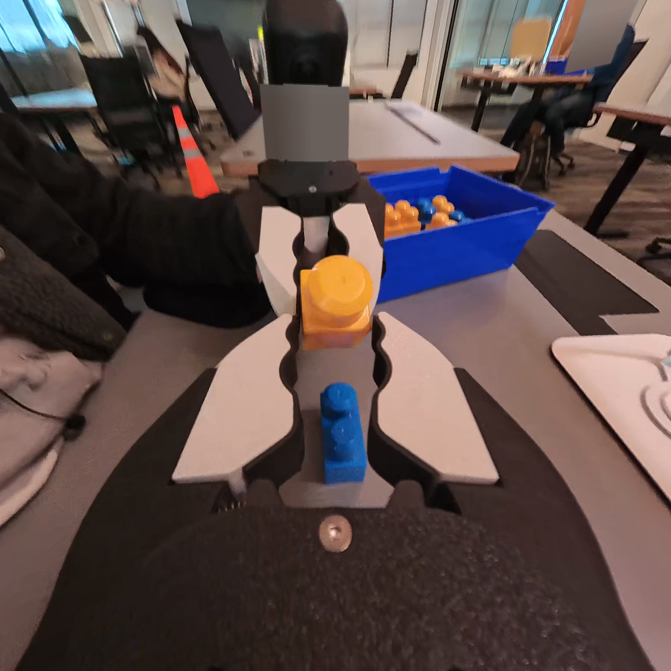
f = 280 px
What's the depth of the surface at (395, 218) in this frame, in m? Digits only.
0.455
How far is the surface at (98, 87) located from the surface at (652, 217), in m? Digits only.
4.790
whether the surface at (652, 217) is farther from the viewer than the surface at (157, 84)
No
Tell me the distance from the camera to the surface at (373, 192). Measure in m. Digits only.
0.206
